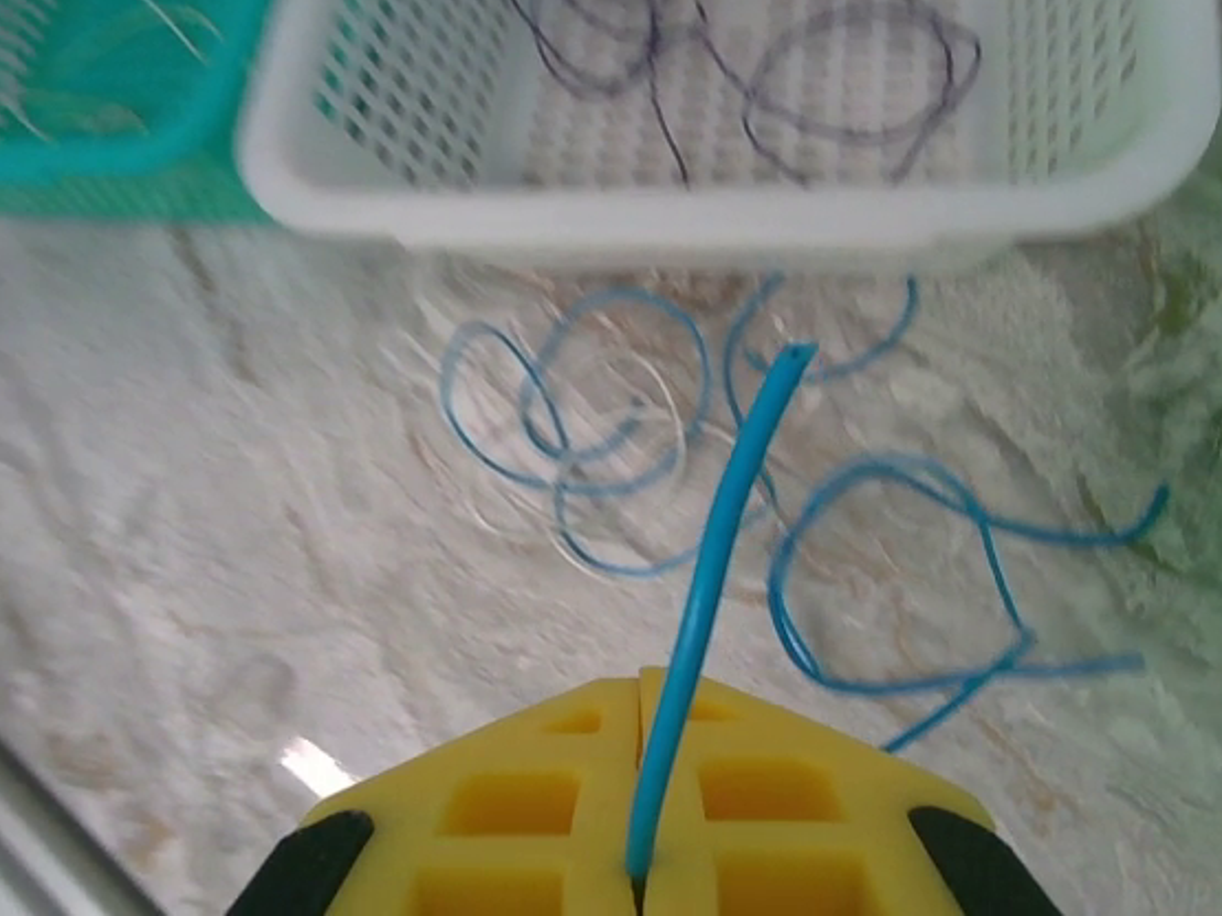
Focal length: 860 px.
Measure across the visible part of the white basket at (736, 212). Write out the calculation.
Actual size ≈ 26.4 cm
Opposite edges: (256, 64), (1220, 64)
Size in pixels = 1220 - 256 = 964 px
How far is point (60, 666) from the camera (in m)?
0.337
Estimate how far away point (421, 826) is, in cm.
6.2
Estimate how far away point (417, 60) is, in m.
0.319
